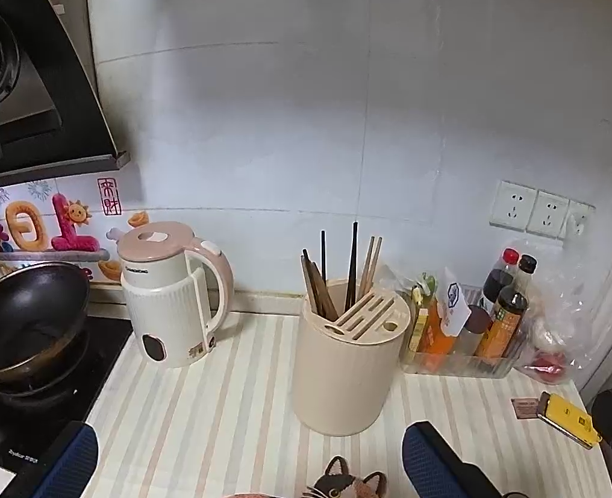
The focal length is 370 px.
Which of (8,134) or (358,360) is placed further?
(8,134)

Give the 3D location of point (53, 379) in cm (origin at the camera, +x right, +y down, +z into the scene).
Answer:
(-42.5, 20.8, 48.8)

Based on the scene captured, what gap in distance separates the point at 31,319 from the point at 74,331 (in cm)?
19.3

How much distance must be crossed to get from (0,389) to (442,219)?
0.856 metres

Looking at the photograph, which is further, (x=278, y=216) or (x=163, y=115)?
(x=278, y=216)

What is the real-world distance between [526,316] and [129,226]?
2.617 feet

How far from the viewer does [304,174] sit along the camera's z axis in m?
0.627

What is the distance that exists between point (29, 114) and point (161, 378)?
1.748ft

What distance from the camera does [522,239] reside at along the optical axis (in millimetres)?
662

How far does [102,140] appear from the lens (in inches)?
19.52

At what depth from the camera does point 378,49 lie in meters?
0.511

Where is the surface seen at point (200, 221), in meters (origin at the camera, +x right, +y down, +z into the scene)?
(-0.195, -0.055, 0.676)

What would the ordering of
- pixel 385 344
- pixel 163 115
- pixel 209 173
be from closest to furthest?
1. pixel 385 344
2. pixel 163 115
3. pixel 209 173

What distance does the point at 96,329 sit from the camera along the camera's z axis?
0.680m

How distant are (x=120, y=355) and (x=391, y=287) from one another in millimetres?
534

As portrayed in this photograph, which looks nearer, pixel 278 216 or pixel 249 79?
pixel 249 79

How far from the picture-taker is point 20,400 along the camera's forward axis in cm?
46.7

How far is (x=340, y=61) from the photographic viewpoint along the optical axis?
52.6cm

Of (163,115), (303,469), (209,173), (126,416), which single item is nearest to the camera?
(303,469)

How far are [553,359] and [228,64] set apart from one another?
0.788 metres

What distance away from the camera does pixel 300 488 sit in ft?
1.445

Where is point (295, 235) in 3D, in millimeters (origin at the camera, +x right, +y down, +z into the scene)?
(-19, -25, 688)

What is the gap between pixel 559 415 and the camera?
0.541 meters
